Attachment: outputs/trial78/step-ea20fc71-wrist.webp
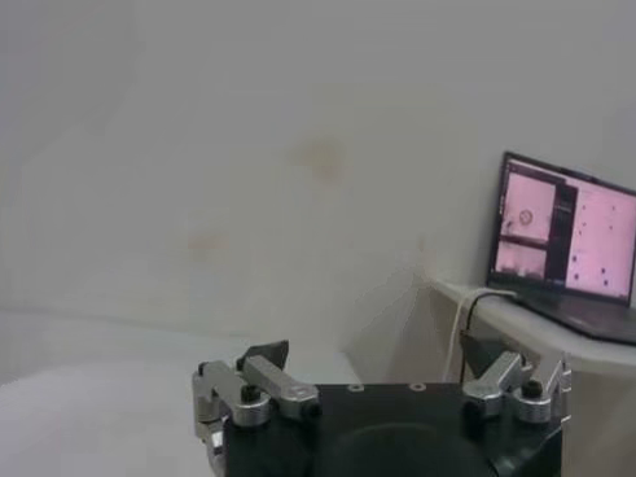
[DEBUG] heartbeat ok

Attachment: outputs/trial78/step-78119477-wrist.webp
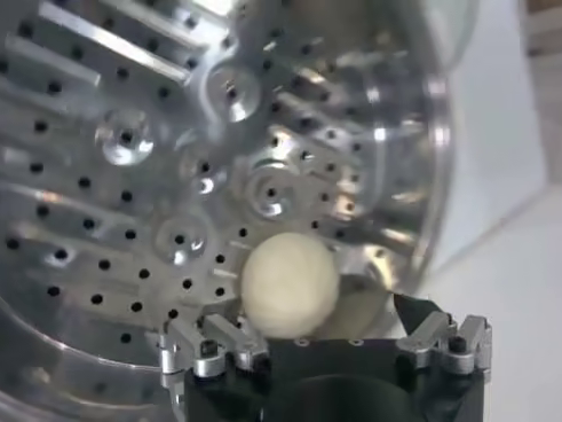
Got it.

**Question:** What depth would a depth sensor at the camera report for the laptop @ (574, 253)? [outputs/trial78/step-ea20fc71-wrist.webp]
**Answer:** 78.5 cm

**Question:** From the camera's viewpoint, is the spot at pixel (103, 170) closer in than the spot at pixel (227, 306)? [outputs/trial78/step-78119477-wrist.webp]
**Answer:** yes

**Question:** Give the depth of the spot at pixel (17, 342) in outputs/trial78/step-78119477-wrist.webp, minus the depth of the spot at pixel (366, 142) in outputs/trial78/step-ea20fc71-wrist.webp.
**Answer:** -50.1 cm

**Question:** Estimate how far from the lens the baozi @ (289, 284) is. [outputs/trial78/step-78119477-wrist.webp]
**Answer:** 24.9 cm

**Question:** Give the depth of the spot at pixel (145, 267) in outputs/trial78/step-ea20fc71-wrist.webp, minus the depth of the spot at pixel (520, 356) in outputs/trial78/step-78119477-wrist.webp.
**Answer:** 29.3 cm

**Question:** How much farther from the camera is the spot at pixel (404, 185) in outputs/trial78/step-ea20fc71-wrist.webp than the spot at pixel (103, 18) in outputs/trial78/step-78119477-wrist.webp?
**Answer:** 51.9 cm

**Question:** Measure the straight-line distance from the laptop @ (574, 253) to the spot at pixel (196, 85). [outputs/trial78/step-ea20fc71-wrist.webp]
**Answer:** 73.8 cm

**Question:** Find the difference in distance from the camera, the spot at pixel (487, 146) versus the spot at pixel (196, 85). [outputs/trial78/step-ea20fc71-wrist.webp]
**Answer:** 10.9 cm

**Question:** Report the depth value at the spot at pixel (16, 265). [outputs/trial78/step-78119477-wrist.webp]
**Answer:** 22.9 cm

